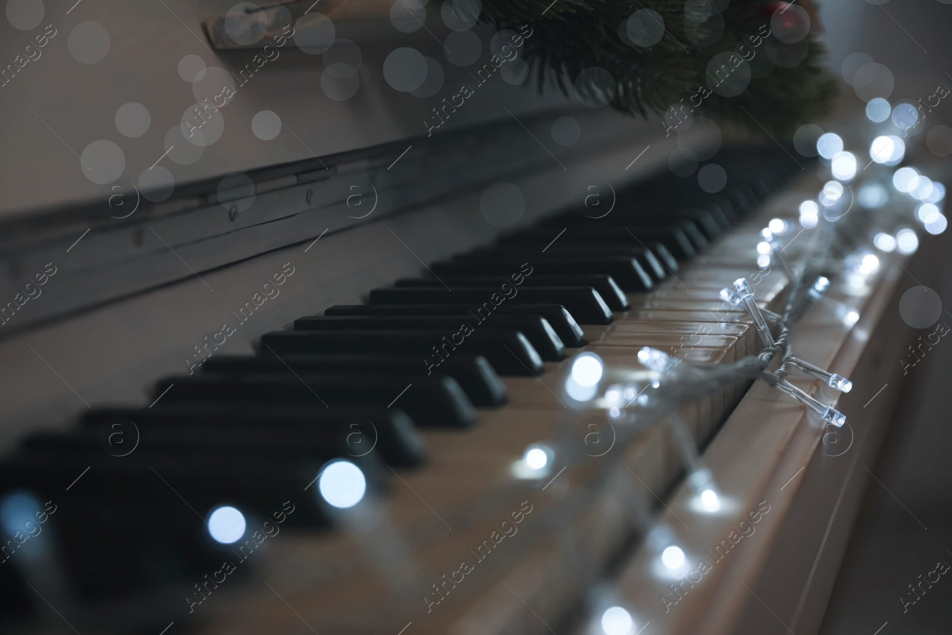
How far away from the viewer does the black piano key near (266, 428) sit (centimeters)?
26.4 cm
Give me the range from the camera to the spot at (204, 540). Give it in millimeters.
226 mm
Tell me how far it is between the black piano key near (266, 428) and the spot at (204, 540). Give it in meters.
0.043 m
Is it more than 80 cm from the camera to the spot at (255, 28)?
no
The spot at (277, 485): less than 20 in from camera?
yes
